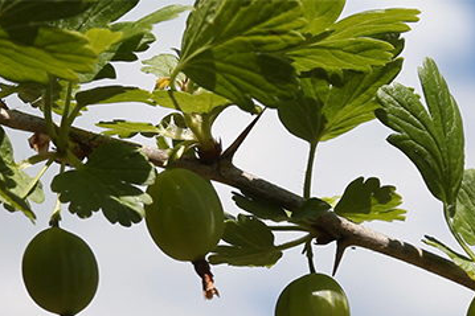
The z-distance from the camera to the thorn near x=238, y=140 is 10 inches.
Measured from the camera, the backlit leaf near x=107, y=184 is 9 inches away.
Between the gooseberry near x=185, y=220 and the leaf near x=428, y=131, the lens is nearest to the gooseberry.
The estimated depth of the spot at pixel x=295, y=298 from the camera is 10 inches.
